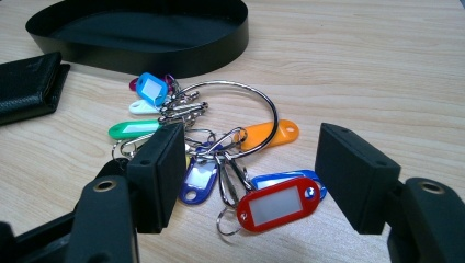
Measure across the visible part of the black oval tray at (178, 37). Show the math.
True span ≈ 25.0 cm
Opposite edges: (33, 38), (248, 38)
Apparent span = 248 − 33 = 215 px
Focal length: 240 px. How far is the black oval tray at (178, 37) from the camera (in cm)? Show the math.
Distance from the camera = focal length × true span ÷ apparent span = 240 × 25.0 ÷ 215 = 27.9 cm
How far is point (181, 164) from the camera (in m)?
0.09
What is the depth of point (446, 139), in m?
0.16
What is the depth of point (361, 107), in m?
0.19
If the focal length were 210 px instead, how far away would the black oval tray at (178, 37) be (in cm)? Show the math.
Distance from the camera = focal length × true span ÷ apparent span = 210 × 25.0 ÷ 215 = 24.4 cm
